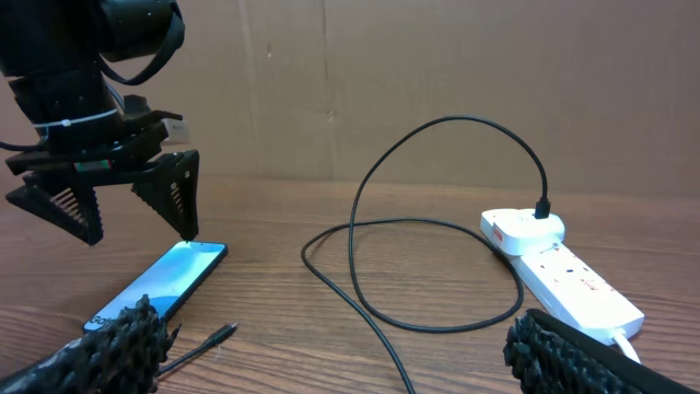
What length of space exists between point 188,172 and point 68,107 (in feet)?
0.306

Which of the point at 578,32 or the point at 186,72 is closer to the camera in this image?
the point at 578,32

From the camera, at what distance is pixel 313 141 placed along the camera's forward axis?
0.638m

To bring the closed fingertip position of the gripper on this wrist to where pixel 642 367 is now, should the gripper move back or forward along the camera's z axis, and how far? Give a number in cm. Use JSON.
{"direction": "back", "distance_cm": 3.1}

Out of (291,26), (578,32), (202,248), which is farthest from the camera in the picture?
(291,26)

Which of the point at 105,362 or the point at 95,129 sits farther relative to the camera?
the point at 95,129

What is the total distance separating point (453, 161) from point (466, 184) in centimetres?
4.7

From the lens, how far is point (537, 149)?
565 mm

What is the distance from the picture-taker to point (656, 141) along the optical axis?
0.525m

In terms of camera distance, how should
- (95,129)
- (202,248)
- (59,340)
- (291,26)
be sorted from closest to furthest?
(95,129), (59,340), (202,248), (291,26)

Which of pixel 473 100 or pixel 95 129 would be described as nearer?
pixel 95 129

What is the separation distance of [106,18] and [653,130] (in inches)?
26.84

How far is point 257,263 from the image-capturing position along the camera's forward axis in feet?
1.426

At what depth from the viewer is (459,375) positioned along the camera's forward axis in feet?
0.932

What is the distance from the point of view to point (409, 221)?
508mm

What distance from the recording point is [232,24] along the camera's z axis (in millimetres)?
584

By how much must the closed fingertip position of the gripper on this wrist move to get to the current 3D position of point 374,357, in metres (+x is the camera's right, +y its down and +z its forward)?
(0.024, 0.104, 0.209)

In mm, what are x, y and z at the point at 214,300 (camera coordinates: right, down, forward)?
(-141, 112, 379)

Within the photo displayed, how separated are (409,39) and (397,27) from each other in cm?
2.5

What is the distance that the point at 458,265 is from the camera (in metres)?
0.411

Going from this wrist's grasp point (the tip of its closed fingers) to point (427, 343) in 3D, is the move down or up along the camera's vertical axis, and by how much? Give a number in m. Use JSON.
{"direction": "down", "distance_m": 0.096}

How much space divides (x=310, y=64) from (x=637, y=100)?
0.493m

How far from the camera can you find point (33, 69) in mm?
236

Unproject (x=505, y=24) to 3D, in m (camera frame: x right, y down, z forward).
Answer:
(0.228, -0.245, 0.505)

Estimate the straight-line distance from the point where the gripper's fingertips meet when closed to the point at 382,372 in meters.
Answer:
0.226

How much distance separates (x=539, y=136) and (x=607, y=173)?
12.3cm

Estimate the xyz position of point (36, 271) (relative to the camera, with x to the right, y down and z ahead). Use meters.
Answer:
(-0.389, 0.096, 0.440)
